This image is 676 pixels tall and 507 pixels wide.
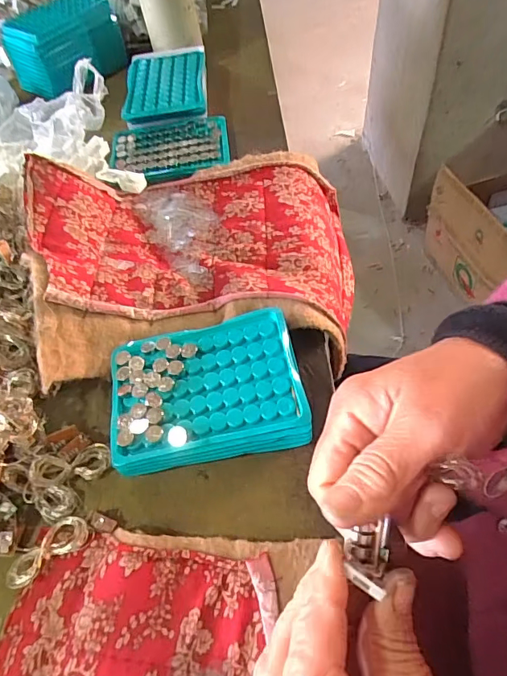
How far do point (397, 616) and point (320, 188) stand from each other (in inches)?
15.77

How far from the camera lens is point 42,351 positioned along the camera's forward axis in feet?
1.081

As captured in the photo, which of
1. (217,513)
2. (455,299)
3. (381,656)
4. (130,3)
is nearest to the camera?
(381,656)

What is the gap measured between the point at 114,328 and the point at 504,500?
314 millimetres

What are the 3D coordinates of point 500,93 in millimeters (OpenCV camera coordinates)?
(570, -565, 1071)

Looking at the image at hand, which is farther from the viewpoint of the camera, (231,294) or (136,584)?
(231,294)

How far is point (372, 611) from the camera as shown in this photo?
0.604 feet

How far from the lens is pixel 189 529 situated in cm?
29.9

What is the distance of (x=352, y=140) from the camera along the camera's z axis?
1626 mm

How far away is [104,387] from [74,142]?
0.286 m

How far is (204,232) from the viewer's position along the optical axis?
1.445 ft

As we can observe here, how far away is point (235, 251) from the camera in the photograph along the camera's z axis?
42.1 centimetres

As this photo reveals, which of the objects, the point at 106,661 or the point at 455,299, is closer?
the point at 106,661

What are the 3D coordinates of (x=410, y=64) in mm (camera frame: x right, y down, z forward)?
(354, -615, 1043)

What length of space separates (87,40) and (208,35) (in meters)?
0.169

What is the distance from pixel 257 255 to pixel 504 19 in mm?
951

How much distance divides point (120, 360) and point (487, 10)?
1.072 m

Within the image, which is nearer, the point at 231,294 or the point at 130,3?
the point at 231,294

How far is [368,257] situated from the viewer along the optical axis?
1.344 metres

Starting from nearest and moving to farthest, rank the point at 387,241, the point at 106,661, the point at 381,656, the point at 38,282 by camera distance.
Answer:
the point at 381,656
the point at 106,661
the point at 38,282
the point at 387,241

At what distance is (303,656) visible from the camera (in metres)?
0.159

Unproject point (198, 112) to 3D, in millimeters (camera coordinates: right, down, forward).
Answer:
(-63, -257, 528)

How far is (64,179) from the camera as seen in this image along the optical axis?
431mm
